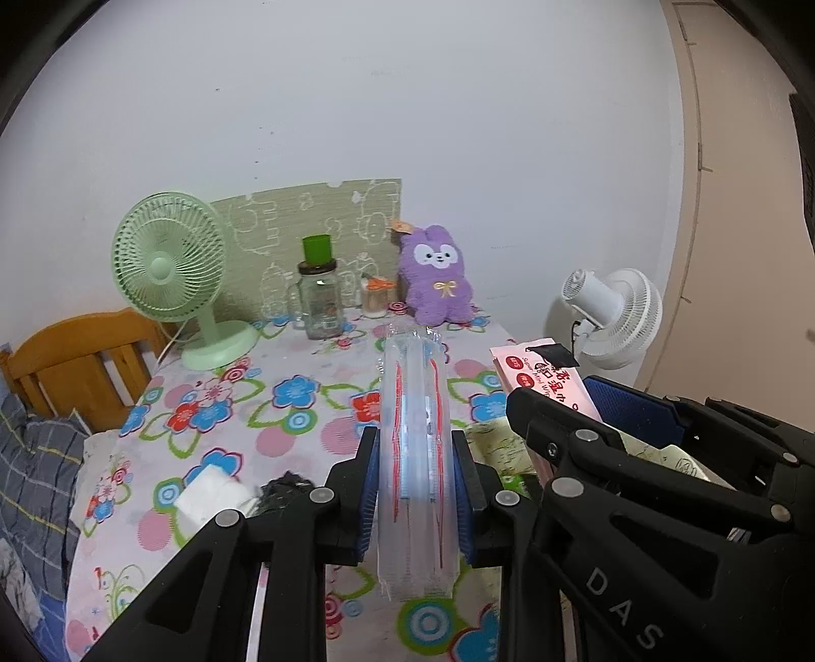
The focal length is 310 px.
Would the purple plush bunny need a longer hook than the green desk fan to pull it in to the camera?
yes
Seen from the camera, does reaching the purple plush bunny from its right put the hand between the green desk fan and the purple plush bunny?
no
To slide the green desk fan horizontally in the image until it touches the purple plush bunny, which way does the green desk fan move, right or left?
right
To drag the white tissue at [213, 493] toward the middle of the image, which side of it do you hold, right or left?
right
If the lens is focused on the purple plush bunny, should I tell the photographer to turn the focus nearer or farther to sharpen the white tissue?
nearer
